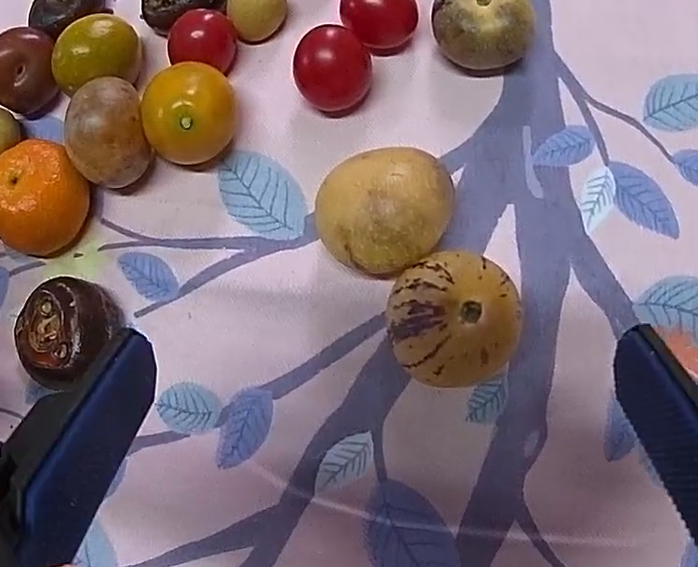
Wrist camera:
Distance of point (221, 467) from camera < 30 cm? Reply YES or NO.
YES.
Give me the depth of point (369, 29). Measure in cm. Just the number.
21.0
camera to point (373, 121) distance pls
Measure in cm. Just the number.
21.8
